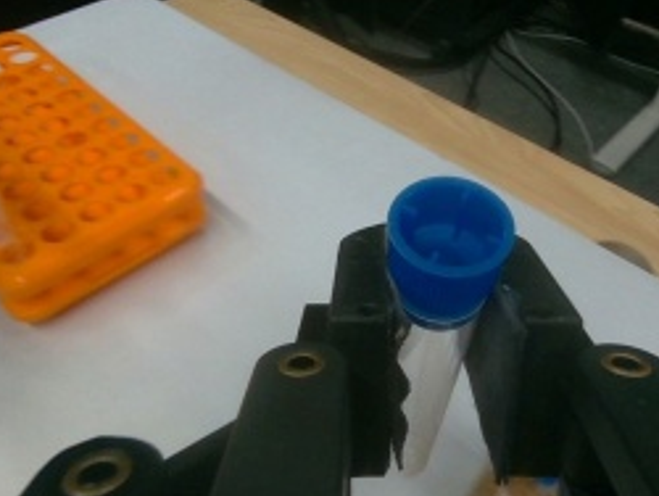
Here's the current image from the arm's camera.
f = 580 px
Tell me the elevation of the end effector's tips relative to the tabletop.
196 millimetres
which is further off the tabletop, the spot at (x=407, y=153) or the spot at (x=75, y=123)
the spot at (x=75, y=123)
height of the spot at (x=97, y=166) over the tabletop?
47 millimetres
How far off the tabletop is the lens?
283 millimetres
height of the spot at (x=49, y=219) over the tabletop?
47 millimetres
